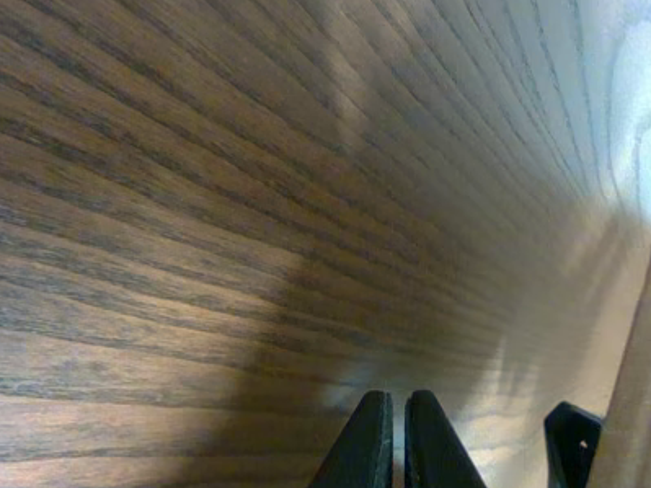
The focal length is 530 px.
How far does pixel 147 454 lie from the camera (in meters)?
0.125

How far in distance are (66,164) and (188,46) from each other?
0.086 ft

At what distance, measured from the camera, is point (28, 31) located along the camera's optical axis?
74mm

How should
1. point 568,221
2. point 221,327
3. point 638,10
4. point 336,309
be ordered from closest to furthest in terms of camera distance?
1. point 221,327
2. point 336,309
3. point 638,10
4. point 568,221

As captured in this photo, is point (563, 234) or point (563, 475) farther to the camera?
point (563, 234)

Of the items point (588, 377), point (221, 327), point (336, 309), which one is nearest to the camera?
point (221, 327)

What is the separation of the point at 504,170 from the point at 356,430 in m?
0.138

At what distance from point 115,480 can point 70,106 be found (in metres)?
0.082

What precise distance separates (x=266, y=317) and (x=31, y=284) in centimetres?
5.5

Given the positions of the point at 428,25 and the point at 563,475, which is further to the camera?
the point at 563,475

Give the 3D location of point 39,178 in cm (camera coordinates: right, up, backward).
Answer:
(-4.1, 1.0, -8.3)

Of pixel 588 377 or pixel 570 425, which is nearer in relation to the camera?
pixel 570 425

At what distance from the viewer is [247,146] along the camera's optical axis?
105 mm

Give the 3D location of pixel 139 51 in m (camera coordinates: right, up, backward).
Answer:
(-0.028, 0.029, -0.084)

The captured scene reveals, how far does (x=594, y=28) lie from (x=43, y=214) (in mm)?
194

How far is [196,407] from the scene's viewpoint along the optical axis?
0.130 metres

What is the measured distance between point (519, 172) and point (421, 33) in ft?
0.300

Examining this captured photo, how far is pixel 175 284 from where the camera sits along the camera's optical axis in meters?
0.109

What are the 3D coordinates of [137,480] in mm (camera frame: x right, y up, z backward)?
(-42, -53, -127)

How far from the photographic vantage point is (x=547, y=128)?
19.7cm

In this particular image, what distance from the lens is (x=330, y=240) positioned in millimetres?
136

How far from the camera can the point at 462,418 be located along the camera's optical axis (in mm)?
285

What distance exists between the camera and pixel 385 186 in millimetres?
142
